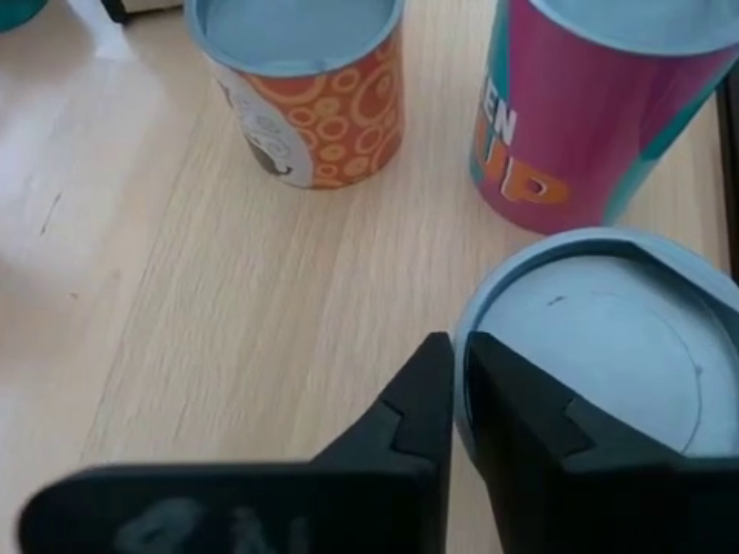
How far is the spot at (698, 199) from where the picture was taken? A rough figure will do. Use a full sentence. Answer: The spot at (698, 199) sits 0.18 m from the camera.
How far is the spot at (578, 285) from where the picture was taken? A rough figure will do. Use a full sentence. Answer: The spot at (578, 285) sits 0.11 m from the camera.
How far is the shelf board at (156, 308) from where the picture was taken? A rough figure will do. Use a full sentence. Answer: The shelf board at (156, 308) sits 0.18 m from the camera.
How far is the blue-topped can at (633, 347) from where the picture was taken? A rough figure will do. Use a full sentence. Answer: The blue-topped can at (633, 347) sits 0.11 m from the camera.
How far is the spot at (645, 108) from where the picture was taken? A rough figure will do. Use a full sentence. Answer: The spot at (645, 108) sits 0.11 m from the camera.
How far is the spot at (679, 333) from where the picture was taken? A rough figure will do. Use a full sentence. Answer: The spot at (679, 333) sits 0.11 m from the camera.
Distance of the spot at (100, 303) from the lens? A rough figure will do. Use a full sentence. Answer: The distance from the camera to the spot at (100, 303) is 0.23 m.
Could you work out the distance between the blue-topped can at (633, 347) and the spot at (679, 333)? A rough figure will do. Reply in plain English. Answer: Straight-line distance, the blue-topped can at (633, 347) to the spot at (679, 333): 0.01 m.
